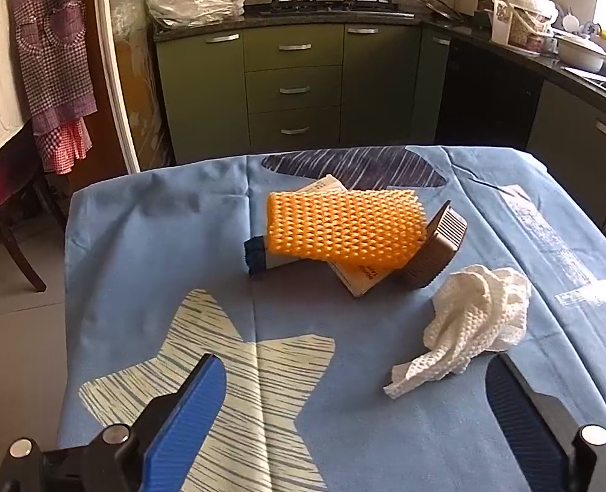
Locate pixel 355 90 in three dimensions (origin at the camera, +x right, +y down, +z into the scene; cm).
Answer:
(24.8, -79.3, 175.8)

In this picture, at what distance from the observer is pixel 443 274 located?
328 mm

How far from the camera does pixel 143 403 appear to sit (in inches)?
9.72

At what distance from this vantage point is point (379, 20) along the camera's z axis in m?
1.53

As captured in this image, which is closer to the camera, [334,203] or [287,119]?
[334,203]

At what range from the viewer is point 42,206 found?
1.77 meters

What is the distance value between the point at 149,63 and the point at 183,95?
24.3 centimetres

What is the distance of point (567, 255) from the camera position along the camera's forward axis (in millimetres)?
342

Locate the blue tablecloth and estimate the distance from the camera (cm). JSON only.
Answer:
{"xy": [419, 470], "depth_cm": 19.9}

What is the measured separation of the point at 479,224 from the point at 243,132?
1.61 meters

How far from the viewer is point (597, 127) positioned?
2.391 ft

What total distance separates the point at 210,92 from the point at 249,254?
1572 millimetres

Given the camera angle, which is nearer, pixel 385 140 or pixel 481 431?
pixel 481 431

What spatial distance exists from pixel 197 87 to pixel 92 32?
76.4 centimetres

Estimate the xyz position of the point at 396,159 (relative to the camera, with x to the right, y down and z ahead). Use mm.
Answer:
(118, -113, 460)

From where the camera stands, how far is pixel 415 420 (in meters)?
0.23

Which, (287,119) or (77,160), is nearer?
(77,160)

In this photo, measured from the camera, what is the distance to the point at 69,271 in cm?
37.8
